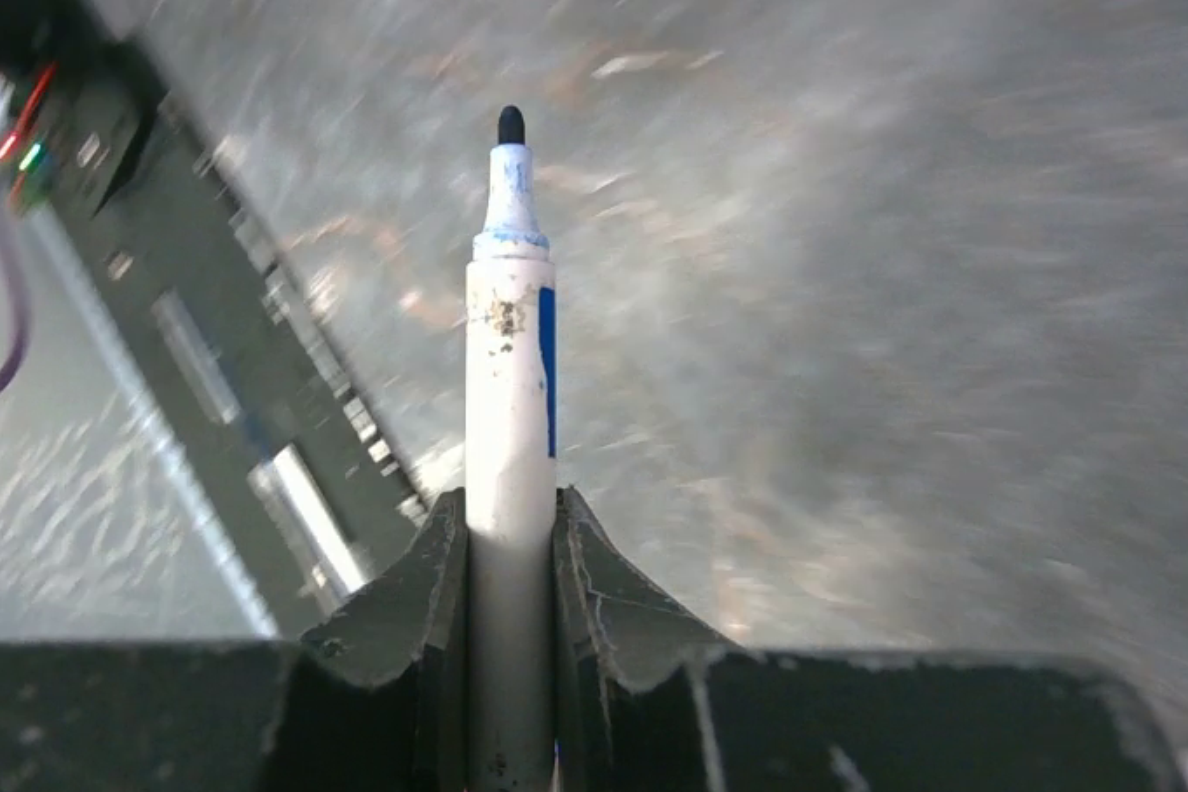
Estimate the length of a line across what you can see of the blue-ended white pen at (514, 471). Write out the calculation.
Actual size ≈ 1.4 cm
Edge pixels: (466, 471), (555, 471)
Apparent size = 555 - 466 = 89 px
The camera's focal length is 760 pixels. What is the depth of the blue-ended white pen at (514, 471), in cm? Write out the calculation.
Distance = focal length · actual size / apparent size = 760 · 1.4 / 89 = 12.0 cm
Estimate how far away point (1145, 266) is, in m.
0.162
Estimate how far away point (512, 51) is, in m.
0.238
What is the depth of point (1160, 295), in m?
0.162
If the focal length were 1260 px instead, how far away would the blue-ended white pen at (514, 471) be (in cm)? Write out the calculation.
Distance = focal length · actual size / apparent size = 1260 · 1.4 / 89 = 19.8 cm
